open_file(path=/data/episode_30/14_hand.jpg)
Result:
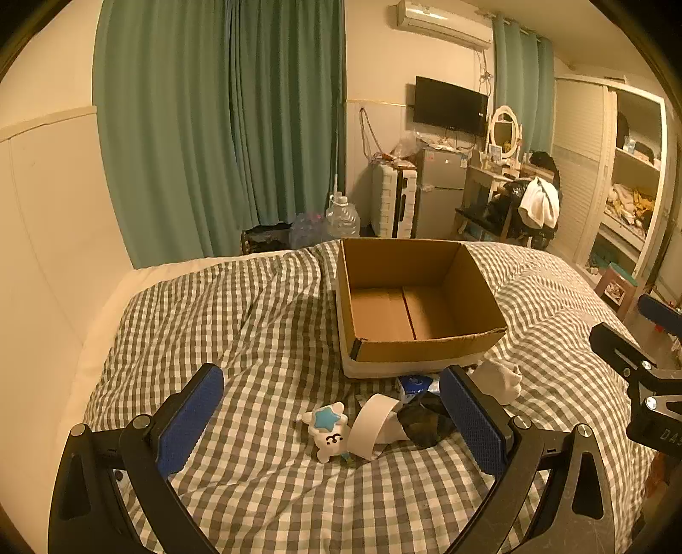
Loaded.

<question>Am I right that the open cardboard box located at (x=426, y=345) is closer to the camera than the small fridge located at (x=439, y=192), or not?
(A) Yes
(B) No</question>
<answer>A</answer>
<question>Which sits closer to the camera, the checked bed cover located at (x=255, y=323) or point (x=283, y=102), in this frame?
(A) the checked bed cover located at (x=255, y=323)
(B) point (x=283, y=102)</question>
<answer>A</answer>
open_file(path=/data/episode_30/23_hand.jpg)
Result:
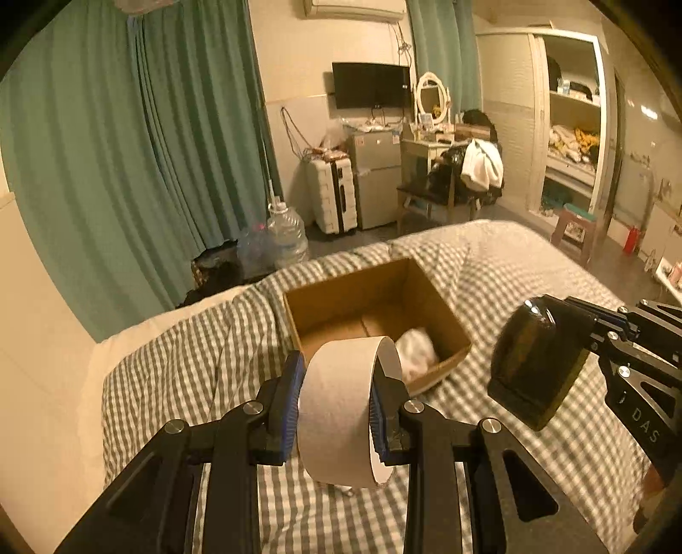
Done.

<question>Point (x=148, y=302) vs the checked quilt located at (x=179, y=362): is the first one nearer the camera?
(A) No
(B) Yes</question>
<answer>A</answer>
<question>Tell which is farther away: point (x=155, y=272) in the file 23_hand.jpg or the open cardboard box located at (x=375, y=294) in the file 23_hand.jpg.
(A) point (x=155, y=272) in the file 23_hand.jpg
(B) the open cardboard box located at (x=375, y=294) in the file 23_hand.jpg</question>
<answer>A</answer>
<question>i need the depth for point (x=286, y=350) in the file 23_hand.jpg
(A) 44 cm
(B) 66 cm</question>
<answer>A</answer>
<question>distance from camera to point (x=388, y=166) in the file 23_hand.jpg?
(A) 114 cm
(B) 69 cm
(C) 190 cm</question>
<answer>C</answer>
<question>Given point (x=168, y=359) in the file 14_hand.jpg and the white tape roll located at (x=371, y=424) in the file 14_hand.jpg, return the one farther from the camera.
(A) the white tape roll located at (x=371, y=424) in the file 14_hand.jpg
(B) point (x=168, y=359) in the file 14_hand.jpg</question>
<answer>B</answer>
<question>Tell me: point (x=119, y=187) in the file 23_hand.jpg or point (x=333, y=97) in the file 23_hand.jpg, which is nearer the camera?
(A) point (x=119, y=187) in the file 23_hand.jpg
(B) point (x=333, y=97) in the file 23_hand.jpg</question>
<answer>A</answer>
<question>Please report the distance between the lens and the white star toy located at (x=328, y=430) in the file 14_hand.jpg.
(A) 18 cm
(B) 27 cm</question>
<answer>B</answer>
